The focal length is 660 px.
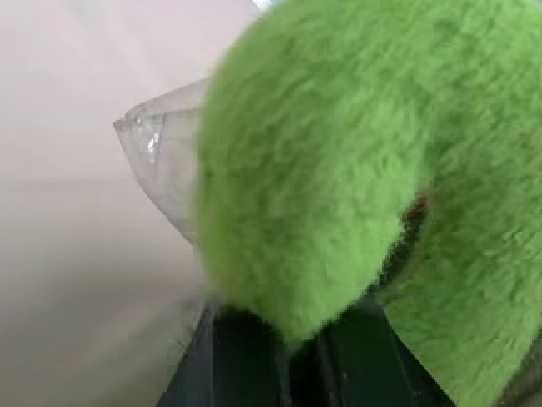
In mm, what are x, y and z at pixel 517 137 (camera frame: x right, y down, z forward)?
(29, -8, 81)

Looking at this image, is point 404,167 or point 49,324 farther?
point 49,324

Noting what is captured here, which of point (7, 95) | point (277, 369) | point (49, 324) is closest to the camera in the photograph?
point (277, 369)

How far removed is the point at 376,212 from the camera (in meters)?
0.074

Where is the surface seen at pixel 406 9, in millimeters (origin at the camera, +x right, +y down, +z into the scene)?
(15, -21, 75)

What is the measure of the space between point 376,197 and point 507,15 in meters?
0.027

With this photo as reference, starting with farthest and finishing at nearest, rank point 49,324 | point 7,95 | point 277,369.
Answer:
point 7,95 > point 49,324 > point 277,369

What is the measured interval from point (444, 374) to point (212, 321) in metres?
0.038

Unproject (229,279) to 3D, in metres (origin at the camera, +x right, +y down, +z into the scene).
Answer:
(-0.005, 0.009, 0.074)

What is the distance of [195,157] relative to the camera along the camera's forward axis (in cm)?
7.5

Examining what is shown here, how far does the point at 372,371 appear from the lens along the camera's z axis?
0.216ft

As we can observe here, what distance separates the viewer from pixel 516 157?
8.2 centimetres

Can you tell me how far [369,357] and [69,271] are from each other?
0.179m

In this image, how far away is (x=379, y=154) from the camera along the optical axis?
0.072 meters

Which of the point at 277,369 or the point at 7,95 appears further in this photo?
the point at 7,95

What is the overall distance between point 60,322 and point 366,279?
155mm

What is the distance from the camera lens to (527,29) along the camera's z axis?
0.081 m

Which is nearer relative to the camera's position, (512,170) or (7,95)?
(512,170)

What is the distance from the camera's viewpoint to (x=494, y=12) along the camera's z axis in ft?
0.261

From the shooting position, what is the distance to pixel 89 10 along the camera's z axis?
41.3 centimetres

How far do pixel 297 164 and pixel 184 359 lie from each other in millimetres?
23

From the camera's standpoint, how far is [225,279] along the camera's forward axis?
74mm
